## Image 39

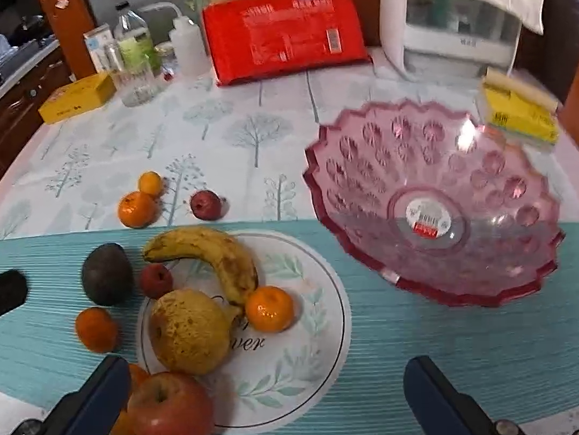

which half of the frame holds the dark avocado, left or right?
left
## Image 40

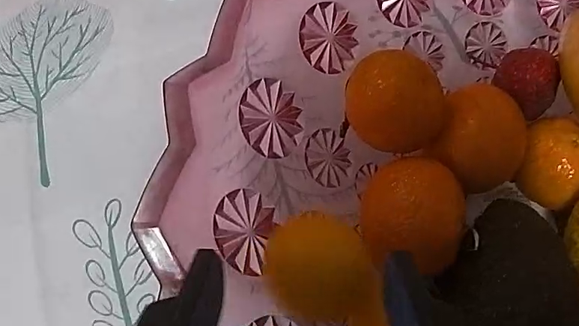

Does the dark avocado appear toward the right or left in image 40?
right
